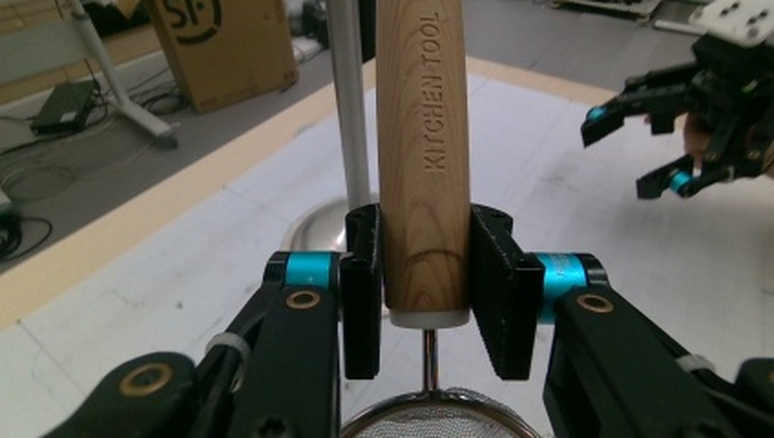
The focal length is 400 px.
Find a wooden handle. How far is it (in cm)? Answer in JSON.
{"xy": [420, 44], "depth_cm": 8.9}
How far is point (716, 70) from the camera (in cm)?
29.1
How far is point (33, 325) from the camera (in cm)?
29.9
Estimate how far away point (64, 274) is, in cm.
35.5
